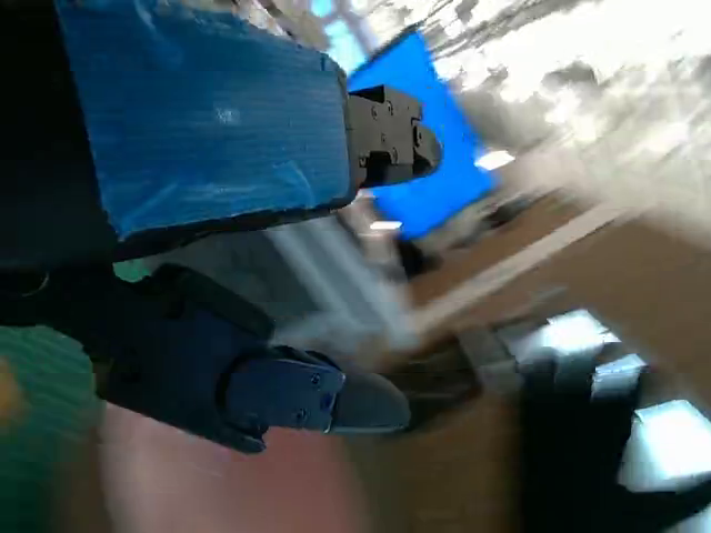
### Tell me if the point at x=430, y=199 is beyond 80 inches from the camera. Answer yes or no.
no

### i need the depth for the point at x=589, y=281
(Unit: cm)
roughly 310.3 centimeters

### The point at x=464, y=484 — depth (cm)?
roughly 236.2 centimeters

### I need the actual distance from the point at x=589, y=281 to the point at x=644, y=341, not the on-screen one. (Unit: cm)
roughly 75.0 centimeters

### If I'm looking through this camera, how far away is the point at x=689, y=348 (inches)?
roughly 88.6 inches

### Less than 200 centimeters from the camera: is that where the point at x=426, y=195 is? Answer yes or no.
yes

